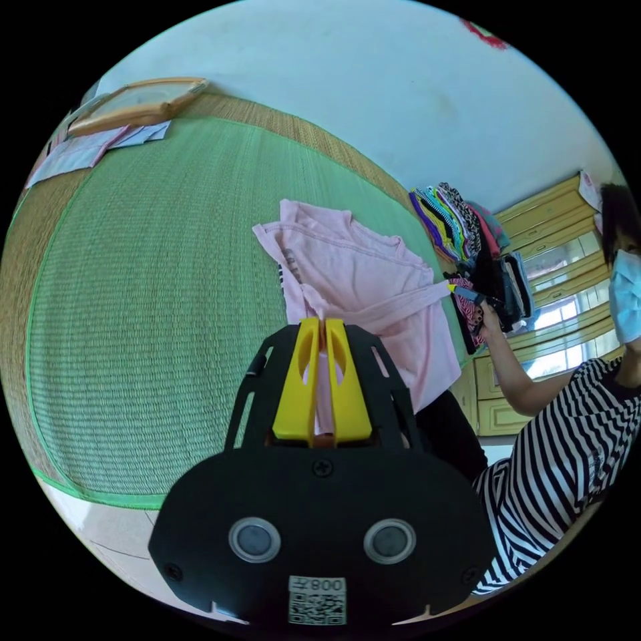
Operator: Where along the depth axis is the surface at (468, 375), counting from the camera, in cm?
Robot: 150.5
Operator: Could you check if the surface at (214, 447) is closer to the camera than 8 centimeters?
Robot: no
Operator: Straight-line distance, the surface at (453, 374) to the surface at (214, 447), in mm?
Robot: 704
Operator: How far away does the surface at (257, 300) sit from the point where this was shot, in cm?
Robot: 25.7
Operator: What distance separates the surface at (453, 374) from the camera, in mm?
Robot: 562
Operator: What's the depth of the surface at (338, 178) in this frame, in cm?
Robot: 48.5
